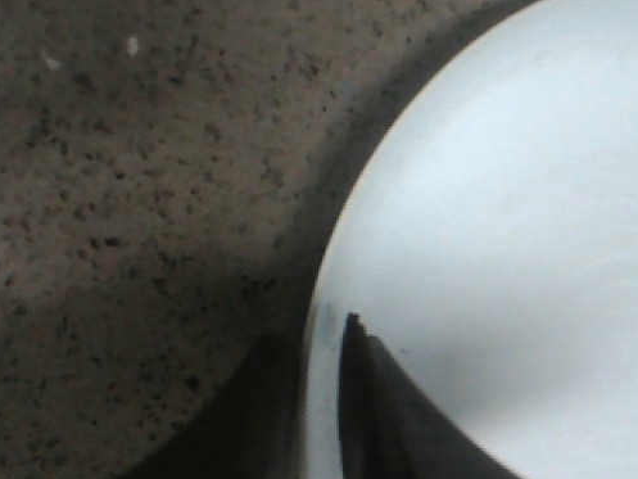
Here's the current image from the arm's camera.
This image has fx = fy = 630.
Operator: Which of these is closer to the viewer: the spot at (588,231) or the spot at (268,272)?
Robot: The spot at (268,272)
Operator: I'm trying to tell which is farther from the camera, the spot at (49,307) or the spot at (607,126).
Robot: The spot at (607,126)
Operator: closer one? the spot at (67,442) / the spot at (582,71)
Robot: The spot at (67,442)
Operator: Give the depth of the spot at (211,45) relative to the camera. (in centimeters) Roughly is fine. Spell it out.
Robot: Thirteen centimetres
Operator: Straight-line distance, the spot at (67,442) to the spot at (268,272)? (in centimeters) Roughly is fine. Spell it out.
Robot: Five centimetres
